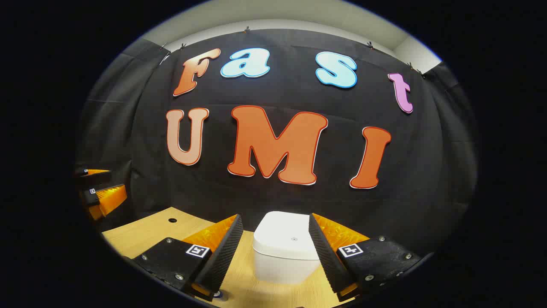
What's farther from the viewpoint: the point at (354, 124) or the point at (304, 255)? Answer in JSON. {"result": "point at (354, 124)"}
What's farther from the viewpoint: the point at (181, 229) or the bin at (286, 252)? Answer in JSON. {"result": "point at (181, 229)"}
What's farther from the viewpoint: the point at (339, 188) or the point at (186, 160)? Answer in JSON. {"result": "point at (186, 160)"}
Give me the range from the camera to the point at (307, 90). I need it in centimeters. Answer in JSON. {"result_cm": 45.2}
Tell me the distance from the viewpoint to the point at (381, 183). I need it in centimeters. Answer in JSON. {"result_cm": 43.8}
